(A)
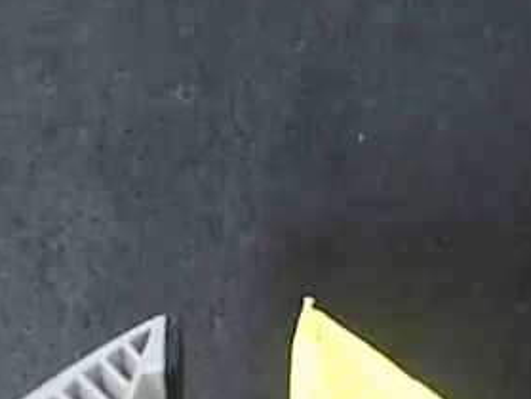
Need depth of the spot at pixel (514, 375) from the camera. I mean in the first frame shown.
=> 5.8 inches.
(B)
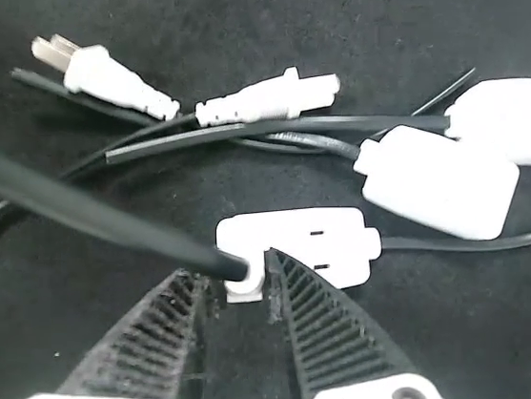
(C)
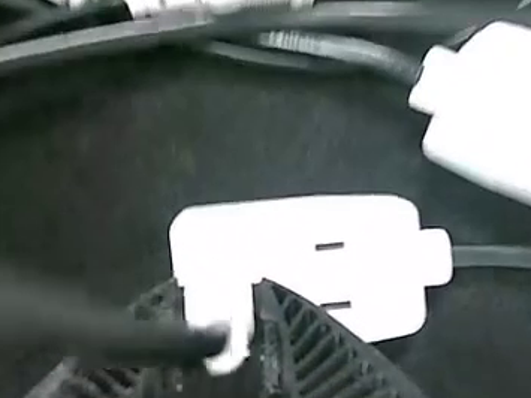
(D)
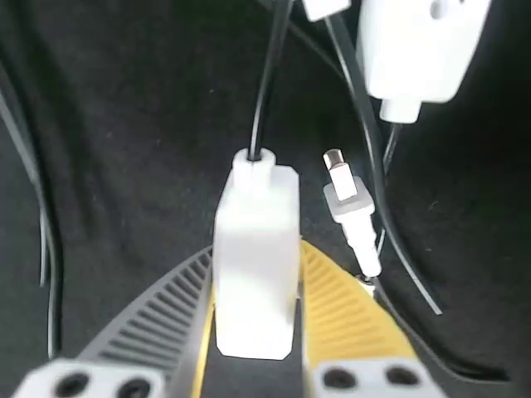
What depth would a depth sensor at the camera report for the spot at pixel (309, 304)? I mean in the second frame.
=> 4.1 inches.
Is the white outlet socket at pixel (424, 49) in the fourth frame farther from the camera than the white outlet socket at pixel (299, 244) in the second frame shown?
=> No.
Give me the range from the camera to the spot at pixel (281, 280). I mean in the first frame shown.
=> 5.8 inches.
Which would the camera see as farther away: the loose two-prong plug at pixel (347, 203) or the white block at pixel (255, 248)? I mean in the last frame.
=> The loose two-prong plug.
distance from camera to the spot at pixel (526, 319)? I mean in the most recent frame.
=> 7.2 inches.
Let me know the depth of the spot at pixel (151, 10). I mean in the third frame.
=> 5.6 inches.
